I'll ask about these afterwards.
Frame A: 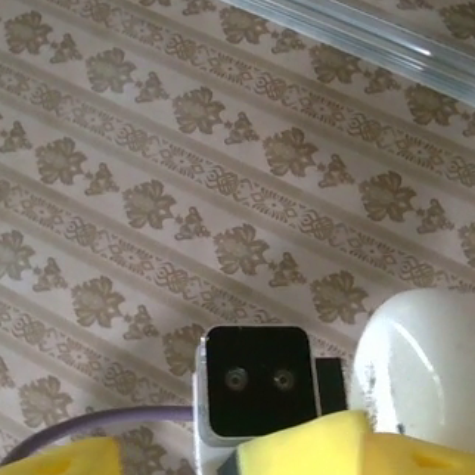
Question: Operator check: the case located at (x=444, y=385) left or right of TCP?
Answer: right

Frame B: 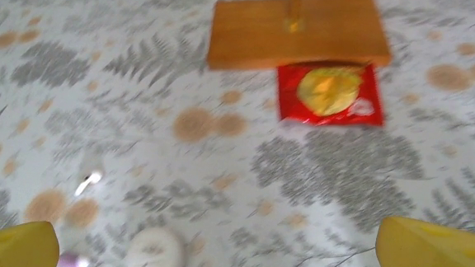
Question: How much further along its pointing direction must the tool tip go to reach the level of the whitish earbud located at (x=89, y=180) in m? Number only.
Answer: 0.195

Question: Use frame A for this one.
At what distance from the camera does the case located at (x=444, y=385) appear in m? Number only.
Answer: 0.109

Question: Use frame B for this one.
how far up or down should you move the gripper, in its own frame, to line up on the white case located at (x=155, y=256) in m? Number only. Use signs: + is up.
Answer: -0.148

